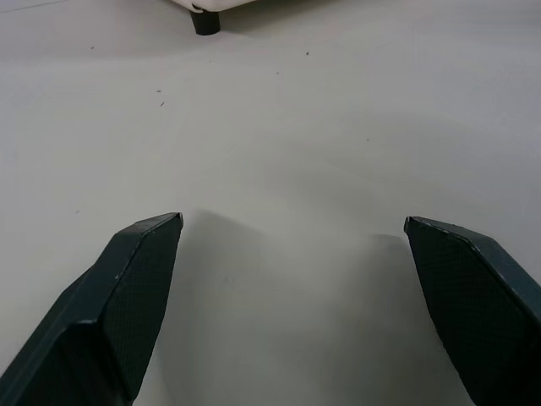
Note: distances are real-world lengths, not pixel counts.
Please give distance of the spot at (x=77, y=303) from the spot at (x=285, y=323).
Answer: Looks like 55 millimeters.
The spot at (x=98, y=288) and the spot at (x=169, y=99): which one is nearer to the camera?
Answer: Going with the spot at (x=98, y=288).
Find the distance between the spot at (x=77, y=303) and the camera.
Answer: It's about 58 millimeters away.
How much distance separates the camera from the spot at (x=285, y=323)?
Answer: 94 millimeters.
